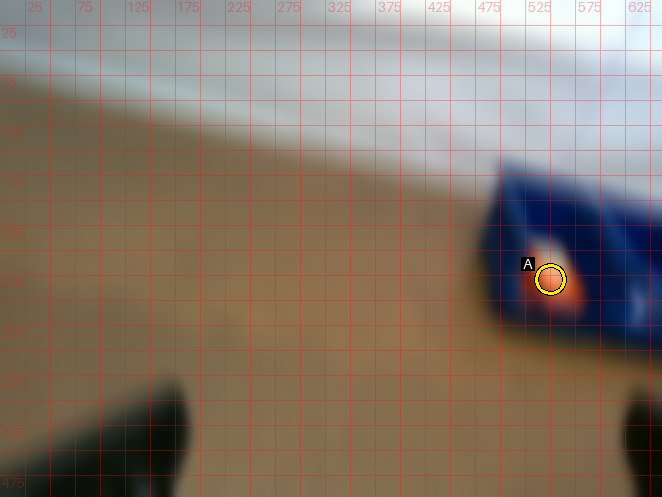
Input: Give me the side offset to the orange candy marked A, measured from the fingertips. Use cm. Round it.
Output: 11 cm right
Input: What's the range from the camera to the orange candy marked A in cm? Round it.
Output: 39 cm
